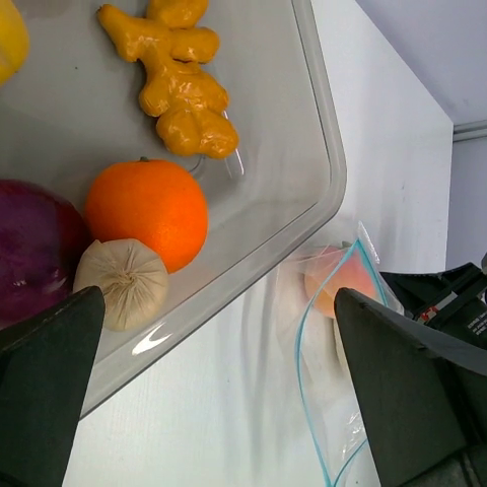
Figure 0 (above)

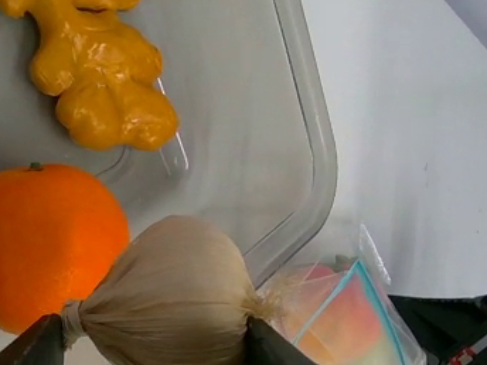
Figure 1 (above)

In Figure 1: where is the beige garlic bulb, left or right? Left.
